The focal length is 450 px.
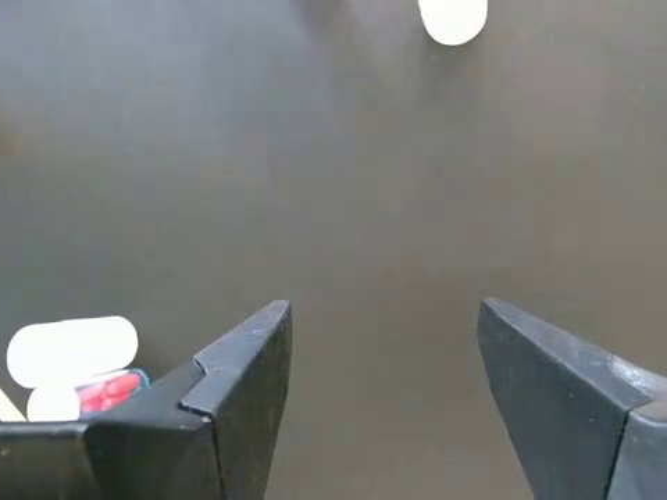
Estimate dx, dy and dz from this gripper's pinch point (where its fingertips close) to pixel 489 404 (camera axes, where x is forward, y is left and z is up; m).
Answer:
(0.114, -0.063, -0.059)

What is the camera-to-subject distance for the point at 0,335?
33.2 cm

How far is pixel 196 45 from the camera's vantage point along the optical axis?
0.298m

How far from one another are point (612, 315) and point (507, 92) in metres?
0.124

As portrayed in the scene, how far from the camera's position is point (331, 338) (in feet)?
0.827

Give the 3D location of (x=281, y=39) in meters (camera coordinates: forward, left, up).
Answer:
(0.278, 0.032, 0.129)

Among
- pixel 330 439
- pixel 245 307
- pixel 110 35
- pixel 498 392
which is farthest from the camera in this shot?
pixel 110 35

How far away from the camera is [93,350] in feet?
0.862

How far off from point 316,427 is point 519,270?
0.138 m

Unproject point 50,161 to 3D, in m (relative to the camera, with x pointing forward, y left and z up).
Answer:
(0.330, 0.201, 0.063)

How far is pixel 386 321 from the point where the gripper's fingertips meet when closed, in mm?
137

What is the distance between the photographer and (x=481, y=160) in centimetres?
23.4

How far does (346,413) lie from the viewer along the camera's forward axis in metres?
0.246

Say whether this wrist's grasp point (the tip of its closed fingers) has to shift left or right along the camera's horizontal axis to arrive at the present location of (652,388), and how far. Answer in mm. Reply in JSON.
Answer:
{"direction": "right", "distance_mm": 31}

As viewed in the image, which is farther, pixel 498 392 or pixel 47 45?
pixel 47 45

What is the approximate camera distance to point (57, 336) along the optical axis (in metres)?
0.249

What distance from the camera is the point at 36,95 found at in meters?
0.341

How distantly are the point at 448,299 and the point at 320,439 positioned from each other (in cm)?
10.5

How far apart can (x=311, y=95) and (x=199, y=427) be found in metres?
0.242

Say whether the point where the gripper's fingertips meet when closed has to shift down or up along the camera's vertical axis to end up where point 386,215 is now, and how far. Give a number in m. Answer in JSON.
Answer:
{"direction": "up", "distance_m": 0.037}

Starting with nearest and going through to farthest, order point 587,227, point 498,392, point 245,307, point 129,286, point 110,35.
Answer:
point 498,392 < point 587,227 < point 245,307 < point 129,286 < point 110,35

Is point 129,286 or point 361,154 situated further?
point 129,286

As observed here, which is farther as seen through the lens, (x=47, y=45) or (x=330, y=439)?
(x=47, y=45)

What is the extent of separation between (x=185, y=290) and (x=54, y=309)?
0.346ft

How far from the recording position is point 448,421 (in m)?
0.228

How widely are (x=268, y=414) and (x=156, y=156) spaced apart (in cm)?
25.9

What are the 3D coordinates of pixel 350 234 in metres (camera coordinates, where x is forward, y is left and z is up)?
(0.254, -0.010, 0.009)
